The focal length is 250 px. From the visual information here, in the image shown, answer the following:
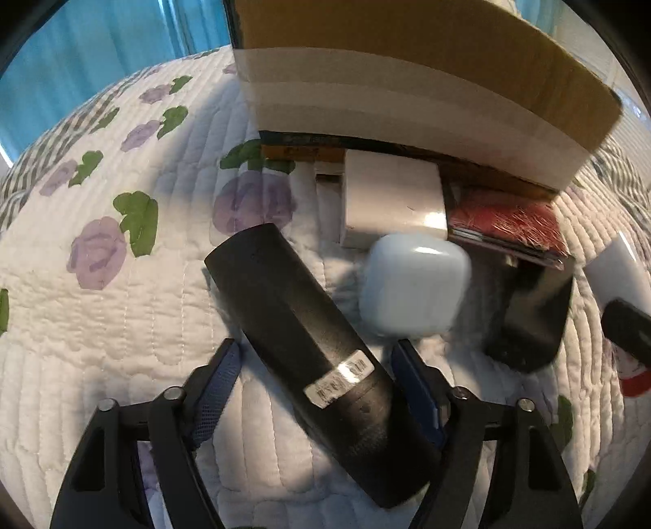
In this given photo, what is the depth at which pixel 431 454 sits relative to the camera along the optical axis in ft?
0.250

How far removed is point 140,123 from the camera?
151 mm

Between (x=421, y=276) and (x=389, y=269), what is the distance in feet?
0.046

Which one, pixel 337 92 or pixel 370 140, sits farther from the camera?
pixel 370 140

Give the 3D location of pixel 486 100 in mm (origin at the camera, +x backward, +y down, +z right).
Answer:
(-69, -78, 74)

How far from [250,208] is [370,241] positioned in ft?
0.213

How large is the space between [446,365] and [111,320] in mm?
166

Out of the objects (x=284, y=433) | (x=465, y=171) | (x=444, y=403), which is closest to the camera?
(x=444, y=403)

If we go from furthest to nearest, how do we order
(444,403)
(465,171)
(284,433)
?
(465,171), (284,433), (444,403)

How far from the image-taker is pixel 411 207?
0.107 m

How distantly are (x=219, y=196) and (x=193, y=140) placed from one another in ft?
0.211

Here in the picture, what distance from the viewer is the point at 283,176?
0.439 feet

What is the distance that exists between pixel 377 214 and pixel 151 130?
19.3 centimetres

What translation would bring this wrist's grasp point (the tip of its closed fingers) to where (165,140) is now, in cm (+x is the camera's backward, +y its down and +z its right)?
(-1.1, -13.8, -11.3)

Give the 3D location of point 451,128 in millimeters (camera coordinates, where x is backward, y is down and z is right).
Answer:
(-89, -70, 63)

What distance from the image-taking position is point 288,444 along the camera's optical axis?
0.290 feet

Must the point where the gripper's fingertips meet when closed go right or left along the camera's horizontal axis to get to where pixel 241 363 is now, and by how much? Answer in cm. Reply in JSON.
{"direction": "left", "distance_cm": 3.2}

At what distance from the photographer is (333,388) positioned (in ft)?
0.285

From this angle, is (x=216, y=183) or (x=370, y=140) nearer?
(x=370, y=140)

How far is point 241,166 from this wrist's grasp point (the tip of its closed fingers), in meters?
0.112

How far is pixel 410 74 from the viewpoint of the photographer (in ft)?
0.229

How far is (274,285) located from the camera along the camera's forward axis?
0.101 m

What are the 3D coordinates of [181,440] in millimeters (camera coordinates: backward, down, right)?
(-51, 45, -37)

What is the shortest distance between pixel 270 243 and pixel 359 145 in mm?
68

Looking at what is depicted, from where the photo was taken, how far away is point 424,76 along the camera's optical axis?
69 mm

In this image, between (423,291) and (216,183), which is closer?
(423,291)

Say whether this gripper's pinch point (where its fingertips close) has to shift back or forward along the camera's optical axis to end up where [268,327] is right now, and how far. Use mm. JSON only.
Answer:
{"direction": "back", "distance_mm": 34}
